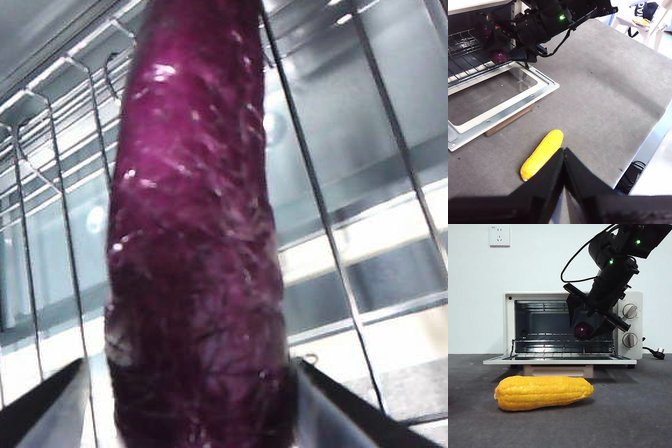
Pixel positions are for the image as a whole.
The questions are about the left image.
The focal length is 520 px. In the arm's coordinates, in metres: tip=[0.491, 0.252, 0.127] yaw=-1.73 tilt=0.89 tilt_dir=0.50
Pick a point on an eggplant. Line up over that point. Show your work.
Eggplant: at (197, 283)
Going straight down, the gripper lands at: (197, 395)
Offset right in the picture ≈ 0.013 m
Offset up in the picture ≈ 0.021 m
Picture right, in the arm's axes = (cos(yaw), sin(yaw)) = (cos(-1.73), sin(-1.73)) = (-0.159, -0.987)
Picture up, in the arm's axes = (-sin(yaw), cos(yaw)) = (0.987, -0.159)
Move = offset right × picture right + offset up × picture up = 0.013 × (-0.159, -0.987) + 0.021 × (0.987, -0.159) = (0.019, -0.016) m
Target = tip + move = (0.491, 0.252) + (0.019, -0.016) = (0.510, 0.236) m
Distance to move = √(0.019² + (-0.016)²) = 0.025 m
Lined up to begin with (within 0.02 m)? 0.025 ≥ 0.02, so no
